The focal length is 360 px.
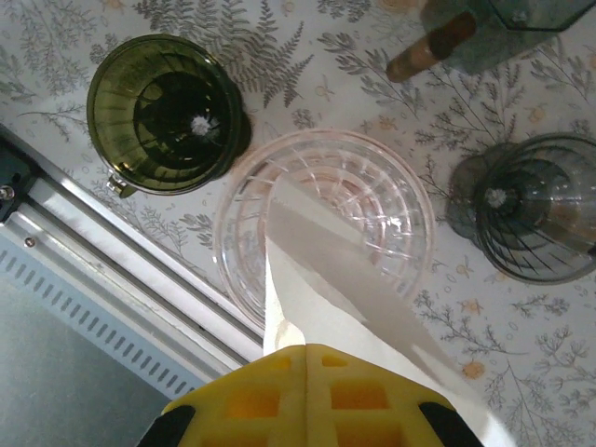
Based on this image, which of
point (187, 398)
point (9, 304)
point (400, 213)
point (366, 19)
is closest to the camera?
point (187, 398)

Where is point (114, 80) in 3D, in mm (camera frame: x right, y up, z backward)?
(-129, 99, -249)

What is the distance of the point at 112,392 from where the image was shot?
0.380 metres

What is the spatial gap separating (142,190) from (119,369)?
8.89 inches

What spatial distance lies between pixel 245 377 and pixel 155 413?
38.1cm

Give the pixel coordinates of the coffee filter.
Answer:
(335,279)

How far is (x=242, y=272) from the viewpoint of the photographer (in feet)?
0.607

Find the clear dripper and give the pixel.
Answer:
[363, 177]

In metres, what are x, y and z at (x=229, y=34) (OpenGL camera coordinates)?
(-0.061, 0.162, -0.311)

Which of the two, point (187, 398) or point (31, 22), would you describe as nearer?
point (187, 398)

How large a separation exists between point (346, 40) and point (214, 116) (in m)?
0.130

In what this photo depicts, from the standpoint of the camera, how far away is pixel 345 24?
0.306 m

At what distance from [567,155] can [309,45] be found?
0.216 m

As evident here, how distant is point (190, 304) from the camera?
358 mm

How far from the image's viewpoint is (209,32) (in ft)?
1.020

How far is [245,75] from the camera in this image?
1.038 feet

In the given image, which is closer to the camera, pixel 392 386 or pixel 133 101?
pixel 392 386

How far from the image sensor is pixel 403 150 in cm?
32.3

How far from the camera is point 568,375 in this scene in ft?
1.168
